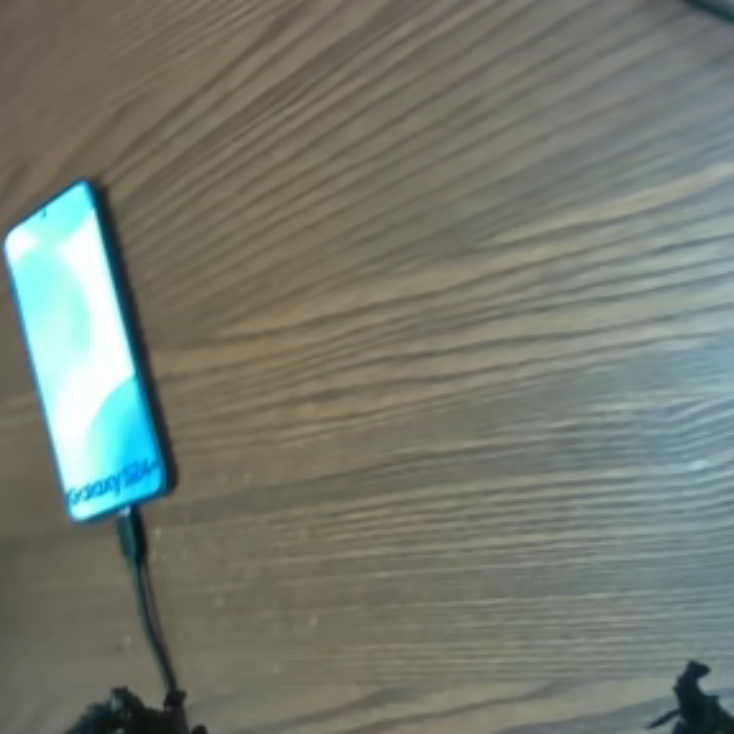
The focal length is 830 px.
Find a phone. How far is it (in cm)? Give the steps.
Pixel: (93, 382)
Edge pixels: (49, 202), (122, 505)
Size in the image = sqrt((122 - 49)^2 + (505 - 202)^2) = 312 px
True size: about 15.6 cm
Distance = focal length * true size / size in the image = 830 * 15.6 / 312 = 41.5 cm
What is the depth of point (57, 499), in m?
0.436
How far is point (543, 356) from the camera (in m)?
0.298
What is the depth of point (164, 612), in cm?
40.3
